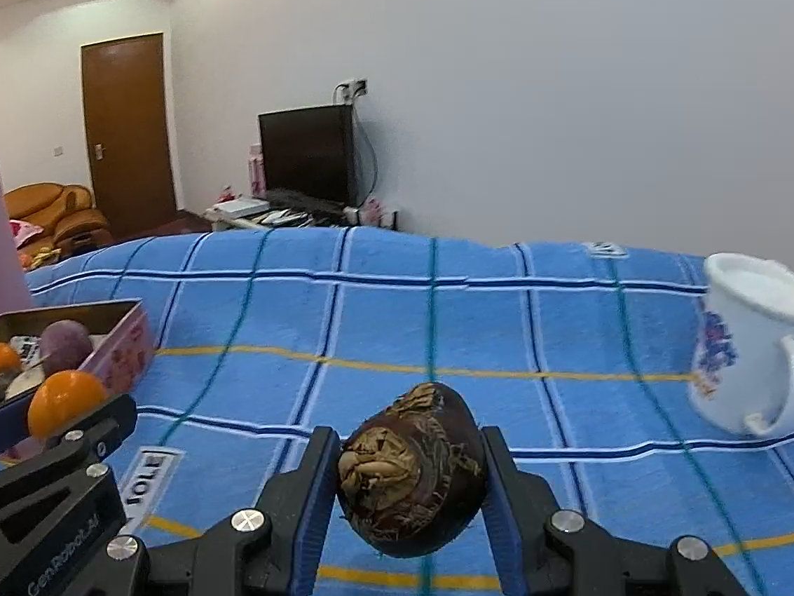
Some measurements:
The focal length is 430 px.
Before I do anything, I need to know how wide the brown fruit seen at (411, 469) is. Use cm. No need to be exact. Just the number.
4
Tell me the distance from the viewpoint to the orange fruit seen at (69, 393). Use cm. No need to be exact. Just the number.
13
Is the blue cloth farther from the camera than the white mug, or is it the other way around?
blue cloth
